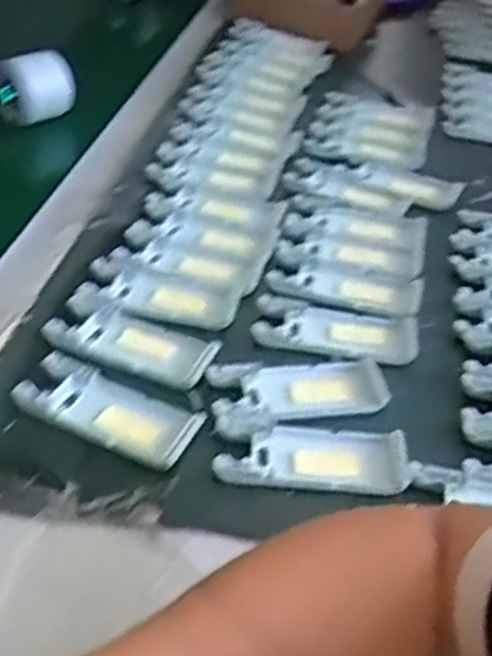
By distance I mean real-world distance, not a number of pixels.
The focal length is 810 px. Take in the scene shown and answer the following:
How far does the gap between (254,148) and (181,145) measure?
6.6cm

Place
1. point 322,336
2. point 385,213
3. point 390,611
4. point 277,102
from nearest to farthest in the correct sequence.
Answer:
point 390,611, point 322,336, point 385,213, point 277,102

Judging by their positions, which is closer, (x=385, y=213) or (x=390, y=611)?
(x=390, y=611)

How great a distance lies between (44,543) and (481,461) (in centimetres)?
23.9

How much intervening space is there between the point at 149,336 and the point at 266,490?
13.5cm

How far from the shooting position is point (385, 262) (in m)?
0.605

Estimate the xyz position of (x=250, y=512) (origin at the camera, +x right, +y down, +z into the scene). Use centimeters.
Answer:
(0.3, 10.0, 44.8)

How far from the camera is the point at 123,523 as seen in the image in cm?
40.7

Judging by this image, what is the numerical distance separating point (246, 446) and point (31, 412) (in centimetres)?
12.4

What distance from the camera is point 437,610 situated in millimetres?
319

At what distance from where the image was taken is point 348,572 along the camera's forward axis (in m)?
0.312

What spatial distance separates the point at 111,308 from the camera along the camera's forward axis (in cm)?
53.9

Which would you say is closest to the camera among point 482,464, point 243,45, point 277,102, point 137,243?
point 482,464

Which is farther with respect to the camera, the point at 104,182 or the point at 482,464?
the point at 104,182

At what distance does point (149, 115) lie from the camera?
734mm

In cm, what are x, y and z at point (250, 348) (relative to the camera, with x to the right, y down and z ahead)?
(0.3, 1.3, 52.5)

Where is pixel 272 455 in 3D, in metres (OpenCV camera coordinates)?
(0.015, 0.071, 0.463)

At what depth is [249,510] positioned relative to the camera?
44.9 cm

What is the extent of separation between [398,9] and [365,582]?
84.7cm

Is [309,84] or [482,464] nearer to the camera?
[482,464]

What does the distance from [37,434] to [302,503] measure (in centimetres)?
15.3

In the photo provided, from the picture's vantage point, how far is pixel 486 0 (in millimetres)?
985

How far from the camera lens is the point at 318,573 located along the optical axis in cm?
30.8
